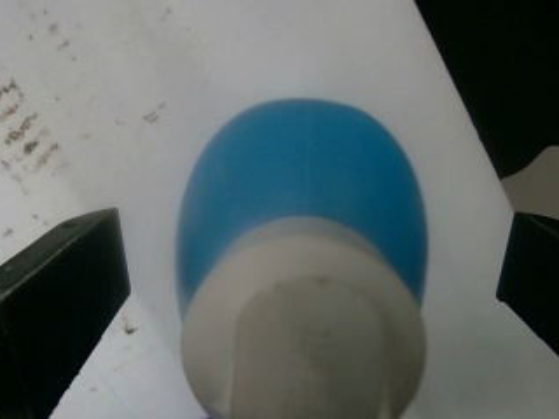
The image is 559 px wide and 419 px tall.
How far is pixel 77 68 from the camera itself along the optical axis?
220 millimetres

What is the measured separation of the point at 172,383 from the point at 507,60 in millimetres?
329

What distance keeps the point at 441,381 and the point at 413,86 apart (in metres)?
0.193

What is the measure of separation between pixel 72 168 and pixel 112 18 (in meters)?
0.093

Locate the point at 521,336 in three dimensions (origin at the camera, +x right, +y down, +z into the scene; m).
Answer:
(0.156, 0.082, 0.245)

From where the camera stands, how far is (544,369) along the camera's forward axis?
25.0 cm

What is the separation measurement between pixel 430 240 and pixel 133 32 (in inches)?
8.47

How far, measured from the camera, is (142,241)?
0.794 feet

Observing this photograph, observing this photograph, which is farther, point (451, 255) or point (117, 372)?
point (117, 372)

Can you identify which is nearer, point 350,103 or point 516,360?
point 350,103

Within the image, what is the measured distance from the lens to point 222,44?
214 millimetres

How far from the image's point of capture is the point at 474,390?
25.6 cm

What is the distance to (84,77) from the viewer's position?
22.1 centimetres

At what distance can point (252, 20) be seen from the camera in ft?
0.692

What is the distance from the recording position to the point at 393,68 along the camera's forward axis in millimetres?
214

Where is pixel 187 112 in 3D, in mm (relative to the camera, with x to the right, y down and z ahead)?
(-54, -58, 223)

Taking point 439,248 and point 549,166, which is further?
point 549,166

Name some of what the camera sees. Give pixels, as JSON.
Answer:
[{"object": "white cap", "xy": [306, 332]}]
